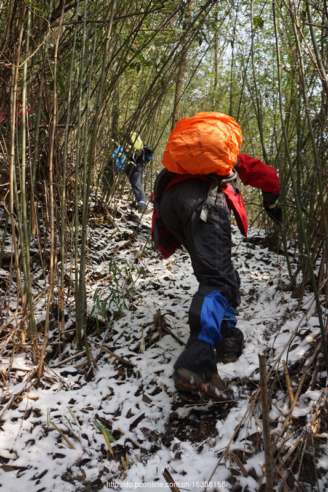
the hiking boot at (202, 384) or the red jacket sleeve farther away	The red jacket sleeve.
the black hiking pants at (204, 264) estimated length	0.94 metres.
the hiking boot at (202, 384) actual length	0.28 metres.
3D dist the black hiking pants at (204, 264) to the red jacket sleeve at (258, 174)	0.63 metres.
